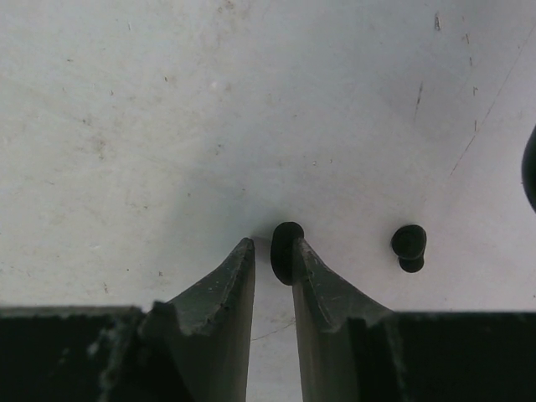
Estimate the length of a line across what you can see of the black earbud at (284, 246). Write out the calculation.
Real span ≈ 2.6 cm
Edge pixels: (277, 278), (291, 222)
Span in pixels = √((291 - 277)² + (278 - 222)²) = 58 px
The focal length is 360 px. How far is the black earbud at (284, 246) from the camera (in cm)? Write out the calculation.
Distance = focal length × real span / span in pixels = 360 × 2.6 / 58 = 16.1 cm
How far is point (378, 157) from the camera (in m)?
0.168
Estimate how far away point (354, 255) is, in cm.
18.5
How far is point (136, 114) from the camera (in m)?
0.116
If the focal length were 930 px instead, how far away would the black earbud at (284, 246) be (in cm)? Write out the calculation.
Distance = focal length × real span / span in pixels = 930 × 2.6 / 58 = 41.7 cm
